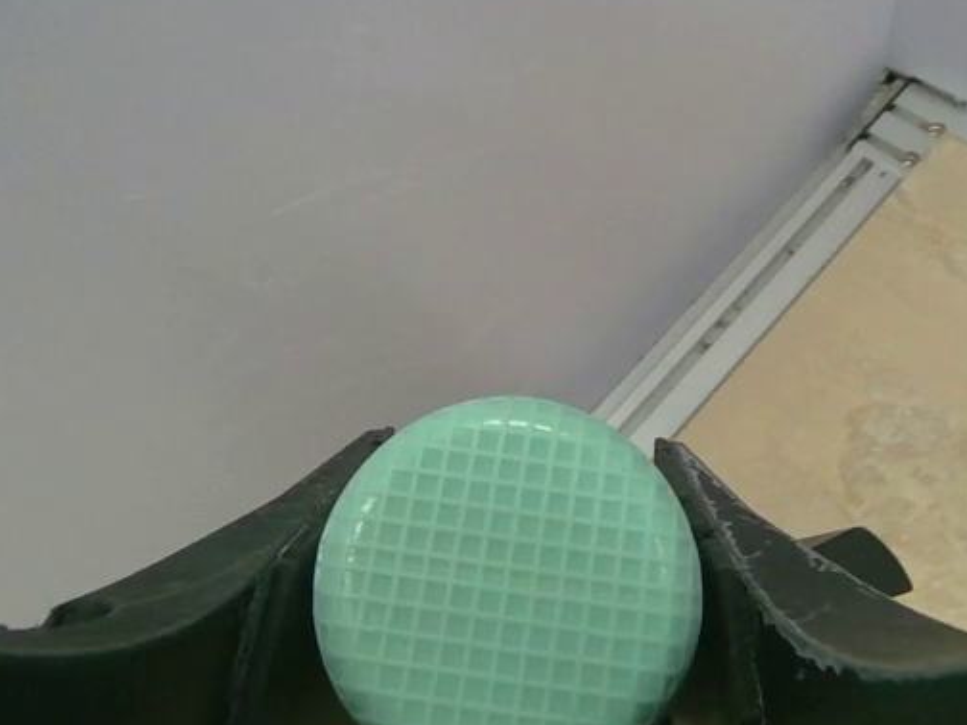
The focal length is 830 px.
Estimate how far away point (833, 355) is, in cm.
49.4
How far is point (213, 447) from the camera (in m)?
0.316
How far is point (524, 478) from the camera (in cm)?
9.2
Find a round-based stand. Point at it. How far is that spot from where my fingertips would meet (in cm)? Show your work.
Where the fingertips would meet: at (528, 455), depth ≈ 14.8 cm
Round-based stand: at (507, 605), depth ≈ 9.0 cm
Forward = object depth − fingertip depth = 9.0 − 14.8 = -5.8 cm
Right of the fingertips ≈ 0.1 cm
Down from the fingertips ≈ 0.7 cm
Straight-line distance = √(forward² + right² + down²) = √((-5.8)² + 0.1² + 0.7²) = 5.8 cm
